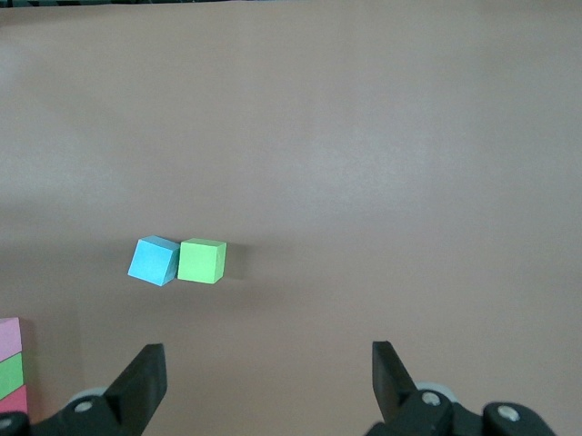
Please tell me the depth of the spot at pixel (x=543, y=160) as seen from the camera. 593 millimetres
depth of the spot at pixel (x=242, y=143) 604 millimetres
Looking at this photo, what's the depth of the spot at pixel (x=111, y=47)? 600 millimetres
